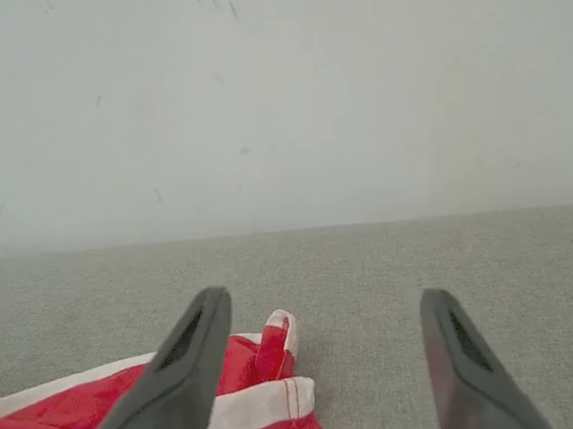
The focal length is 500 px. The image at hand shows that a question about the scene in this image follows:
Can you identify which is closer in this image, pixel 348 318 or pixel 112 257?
pixel 348 318

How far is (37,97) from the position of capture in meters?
0.625

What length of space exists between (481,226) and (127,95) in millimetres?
416

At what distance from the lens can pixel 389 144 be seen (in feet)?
1.912

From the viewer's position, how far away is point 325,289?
404mm

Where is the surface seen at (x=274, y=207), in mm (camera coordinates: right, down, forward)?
(-14, -9, 643)

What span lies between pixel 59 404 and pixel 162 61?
0.389 m

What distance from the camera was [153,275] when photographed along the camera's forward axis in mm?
474

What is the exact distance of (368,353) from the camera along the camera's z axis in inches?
12.85

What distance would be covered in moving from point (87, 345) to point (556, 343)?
338mm

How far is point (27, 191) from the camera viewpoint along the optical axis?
68.9cm

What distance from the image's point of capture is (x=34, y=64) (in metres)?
0.607

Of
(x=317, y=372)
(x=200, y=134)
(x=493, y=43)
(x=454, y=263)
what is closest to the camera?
(x=317, y=372)

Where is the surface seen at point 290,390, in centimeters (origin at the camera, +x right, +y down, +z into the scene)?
(0.2, 10.2, 28.1)

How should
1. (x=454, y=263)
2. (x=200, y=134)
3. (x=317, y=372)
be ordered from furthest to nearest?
(x=200, y=134), (x=454, y=263), (x=317, y=372)

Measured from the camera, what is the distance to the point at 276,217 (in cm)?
65.0

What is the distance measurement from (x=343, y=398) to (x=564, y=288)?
0.203 meters

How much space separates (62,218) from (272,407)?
52.6 cm

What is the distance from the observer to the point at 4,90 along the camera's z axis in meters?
0.627

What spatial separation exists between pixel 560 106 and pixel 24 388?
56.4 centimetres

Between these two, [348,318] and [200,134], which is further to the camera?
[200,134]

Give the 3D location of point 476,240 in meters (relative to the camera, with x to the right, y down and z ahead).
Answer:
(0.177, 0.024, 0.451)

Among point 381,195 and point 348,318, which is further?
point 381,195
